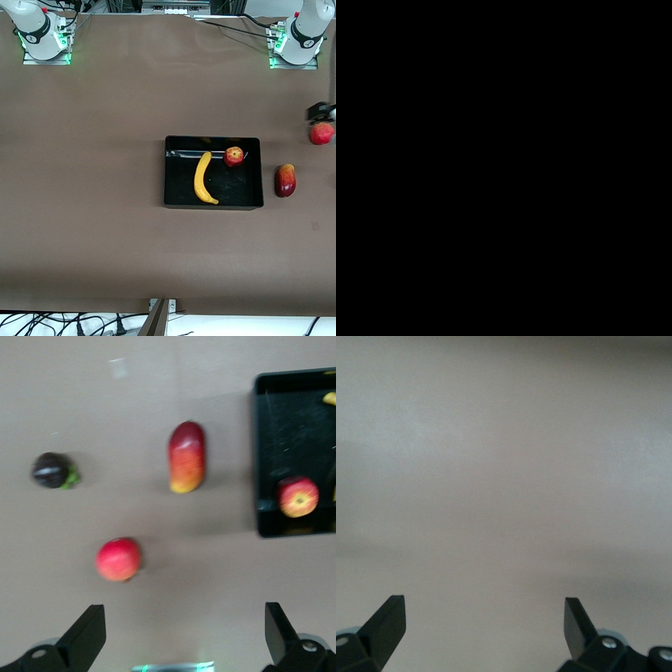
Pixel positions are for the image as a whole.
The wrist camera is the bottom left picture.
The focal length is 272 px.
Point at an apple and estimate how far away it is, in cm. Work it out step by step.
Pixel: (298, 496)
Edge pixels: (298, 476), (298, 517)
Apparent size = 517 - 476 = 41 px
Physical size ≈ 6.7 cm
Depth = focal length * physical size / apparent size = 272 * 6.7 / 41 = 44.4 cm
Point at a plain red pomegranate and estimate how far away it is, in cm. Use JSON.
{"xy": [117, 559], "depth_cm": 49.0}
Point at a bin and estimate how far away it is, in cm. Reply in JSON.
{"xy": [270, 419], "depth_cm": 46.9}
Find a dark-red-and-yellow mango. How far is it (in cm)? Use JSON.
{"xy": [186, 465], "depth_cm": 44.0}
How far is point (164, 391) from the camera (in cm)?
45.4
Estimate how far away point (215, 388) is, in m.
0.454
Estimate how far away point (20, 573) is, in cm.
56.8
